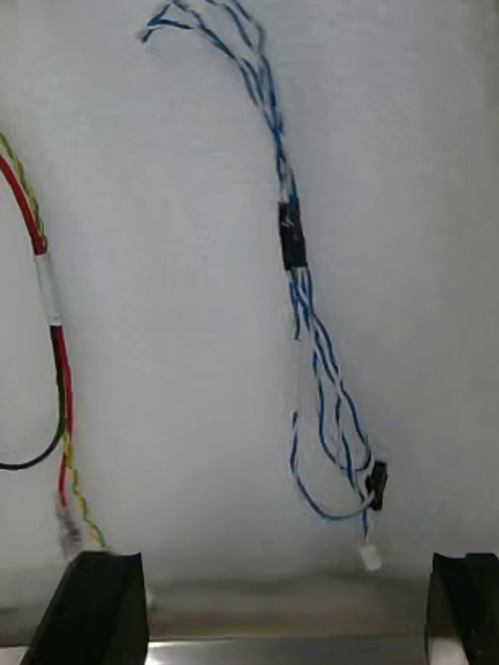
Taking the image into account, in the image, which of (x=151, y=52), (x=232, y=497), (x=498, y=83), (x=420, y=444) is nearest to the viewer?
(x=498, y=83)

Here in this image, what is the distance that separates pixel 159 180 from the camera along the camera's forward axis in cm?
18.6

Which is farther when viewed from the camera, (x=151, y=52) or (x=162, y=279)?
(x=162, y=279)

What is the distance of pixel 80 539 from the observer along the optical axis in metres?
0.24

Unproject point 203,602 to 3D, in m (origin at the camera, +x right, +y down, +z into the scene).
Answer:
(-0.015, 0.088, 0.221)

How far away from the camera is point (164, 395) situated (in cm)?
21.1

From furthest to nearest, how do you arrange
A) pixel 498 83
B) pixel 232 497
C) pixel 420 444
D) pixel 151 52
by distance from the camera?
pixel 232 497 → pixel 420 444 → pixel 151 52 → pixel 498 83

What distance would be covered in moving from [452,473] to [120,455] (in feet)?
0.35

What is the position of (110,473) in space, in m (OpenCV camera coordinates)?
(-0.047, 0.047, 0.226)

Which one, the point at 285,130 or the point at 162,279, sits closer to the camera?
the point at 285,130

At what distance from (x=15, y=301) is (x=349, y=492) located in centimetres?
12.4

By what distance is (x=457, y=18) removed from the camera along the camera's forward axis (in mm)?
149

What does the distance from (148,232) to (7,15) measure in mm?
75

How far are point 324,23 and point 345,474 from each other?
0.436 feet

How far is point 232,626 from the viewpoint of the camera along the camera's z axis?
0.21m

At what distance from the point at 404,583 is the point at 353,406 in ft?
0.19

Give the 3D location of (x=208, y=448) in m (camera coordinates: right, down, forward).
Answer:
(-0.013, 0.037, 0.213)

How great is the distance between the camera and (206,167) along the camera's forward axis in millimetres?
180

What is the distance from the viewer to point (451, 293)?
0.17m

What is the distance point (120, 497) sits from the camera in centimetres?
22.9

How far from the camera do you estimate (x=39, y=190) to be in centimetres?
19.7

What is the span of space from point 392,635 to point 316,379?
0.08 m

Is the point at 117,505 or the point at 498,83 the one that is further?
the point at 117,505
